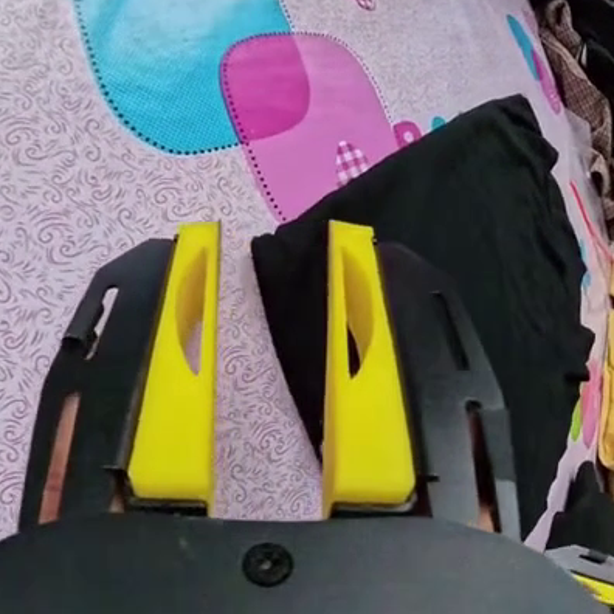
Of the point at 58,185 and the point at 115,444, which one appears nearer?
the point at 115,444

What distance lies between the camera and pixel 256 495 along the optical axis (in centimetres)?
17.4

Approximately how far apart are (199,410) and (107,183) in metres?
0.10

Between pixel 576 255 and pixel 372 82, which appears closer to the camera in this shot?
pixel 372 82

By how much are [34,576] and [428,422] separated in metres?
0.07

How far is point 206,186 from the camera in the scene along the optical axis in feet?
0.55

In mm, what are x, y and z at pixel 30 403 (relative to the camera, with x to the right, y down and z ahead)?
(-85, 33, 118)

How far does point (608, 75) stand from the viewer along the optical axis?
0.62 meters

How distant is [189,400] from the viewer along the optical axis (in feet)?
0.25

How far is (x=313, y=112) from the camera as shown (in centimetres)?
21.4

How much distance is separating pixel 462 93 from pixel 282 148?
0.25m

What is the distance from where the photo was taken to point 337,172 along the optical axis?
8.72 inches

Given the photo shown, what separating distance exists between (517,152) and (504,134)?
31 millimetres

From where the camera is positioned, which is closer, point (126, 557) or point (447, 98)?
point (126, 557)

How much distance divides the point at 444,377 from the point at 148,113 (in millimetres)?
142

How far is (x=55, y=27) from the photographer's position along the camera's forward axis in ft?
0.41

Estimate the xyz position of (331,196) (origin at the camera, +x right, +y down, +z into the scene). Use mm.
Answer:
(12, -55, 212)

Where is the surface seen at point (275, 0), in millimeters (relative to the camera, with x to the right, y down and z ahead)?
(-14, -169, 204)

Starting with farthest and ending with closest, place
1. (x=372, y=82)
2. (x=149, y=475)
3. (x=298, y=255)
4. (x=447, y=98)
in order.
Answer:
(x=447, y=98) → (x=372, y=82) → (x=298, y=255) → (x=149, y=475)

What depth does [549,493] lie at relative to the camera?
41.7cm

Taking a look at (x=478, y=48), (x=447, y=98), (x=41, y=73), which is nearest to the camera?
(x=41, y=73)

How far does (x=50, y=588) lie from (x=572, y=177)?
769mm

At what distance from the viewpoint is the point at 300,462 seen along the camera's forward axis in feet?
0.62
